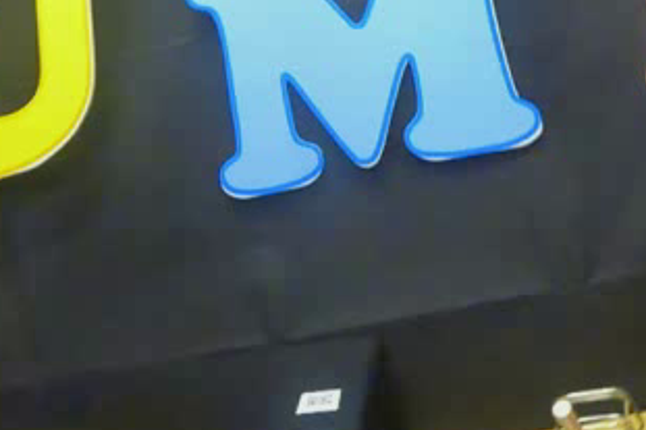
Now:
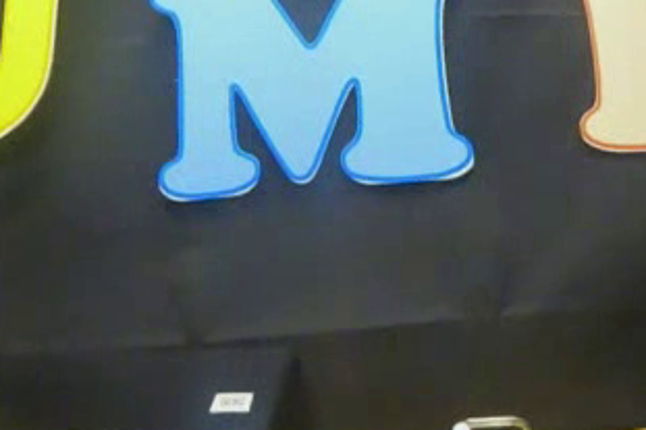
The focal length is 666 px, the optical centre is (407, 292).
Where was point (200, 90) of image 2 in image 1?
[251, 83]
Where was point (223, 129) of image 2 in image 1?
[280, 120]
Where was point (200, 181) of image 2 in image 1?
[263, 176]
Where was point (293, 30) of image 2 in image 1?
[338, 11]
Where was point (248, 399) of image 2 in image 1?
[335, 397]
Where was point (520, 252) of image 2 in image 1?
[603, 217]
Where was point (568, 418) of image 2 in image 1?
out of view
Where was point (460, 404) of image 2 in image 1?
[558, 379]
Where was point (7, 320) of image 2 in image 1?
[85, 335]
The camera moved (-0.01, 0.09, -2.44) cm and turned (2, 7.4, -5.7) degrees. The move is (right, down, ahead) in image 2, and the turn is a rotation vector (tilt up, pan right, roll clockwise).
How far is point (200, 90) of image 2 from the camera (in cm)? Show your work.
Same point in image 1: (251, 83)
Lens distortion: too large to triangulate
Depth ≈ 67.8 cm
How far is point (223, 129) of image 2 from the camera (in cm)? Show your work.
Same point in image 1: (280, 120)
Lens distortion: too large to triangulate
Depth ≈ 68.7 cm
